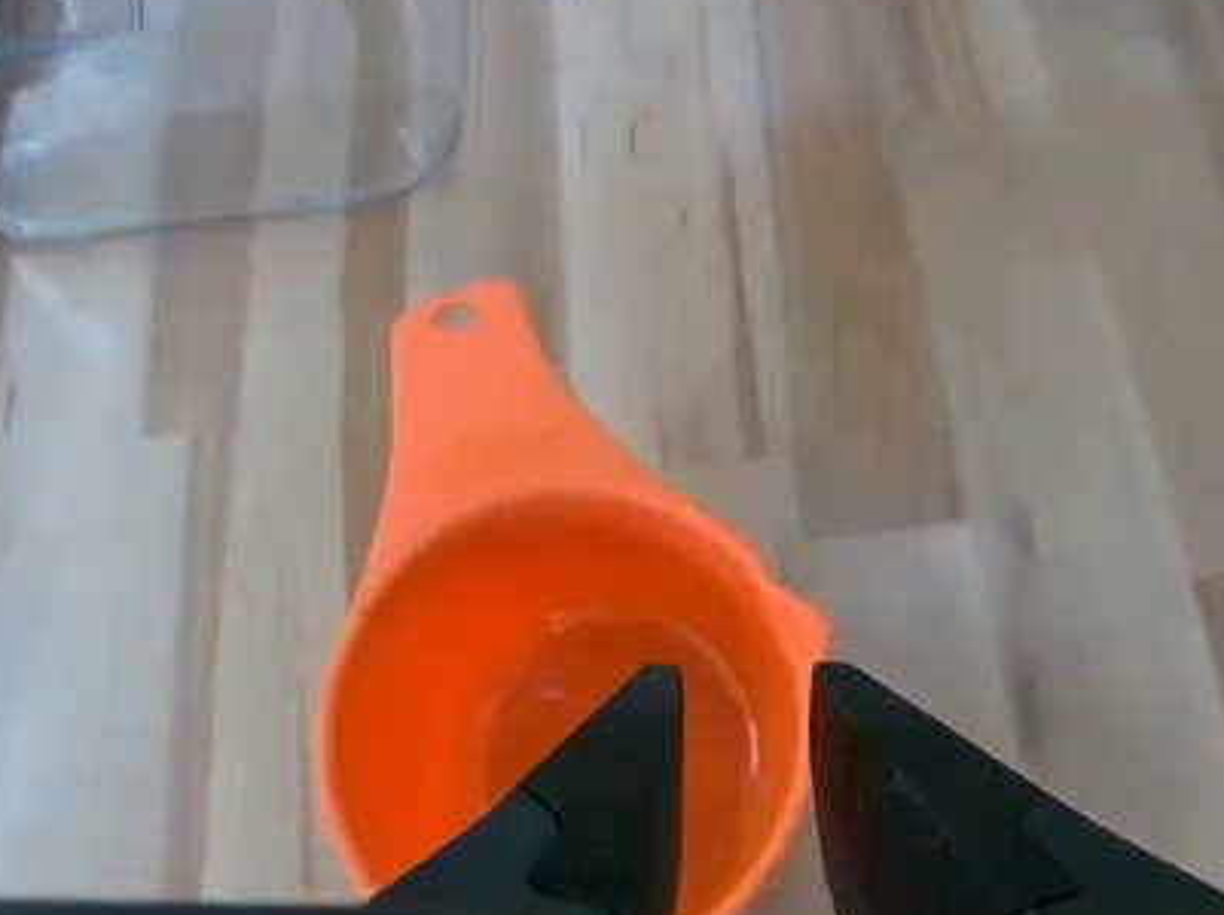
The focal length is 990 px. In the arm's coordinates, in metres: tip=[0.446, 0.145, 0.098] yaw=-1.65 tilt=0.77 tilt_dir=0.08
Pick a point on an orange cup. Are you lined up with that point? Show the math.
Orange cup: pixel (557, 577)
Going straight down, the gripper lands at: (797, 827)
Offset right in the picture ~ -0.045 m
Offset up in the picture ~ 0.046 m
Picture right, in the arm's axes = (cos(yaw), sin(yaw)) = (cos(-1.65), sin(-1.65)) = (-0.079, -0.997)
Picture up, in the arm's axes = (-sin(yaw), cos(yaw)) = (0.997, -0.079)
Move = offset right * picture right + offset up * picture up = -0.045 * (-0.079, -0.997) + 0.046 * (0.997, -0.079) = (0.049, 0.041) m
New position = tip + move = (0.446, 0.145) + (0.049, 0.041) = (0.495, 0.186) m
Length of the move = sqrt(0.049**2 + 0.041**2) = 0.064 m
Lined up (within 0.02 m)? 0.064 >= 0.02, so no
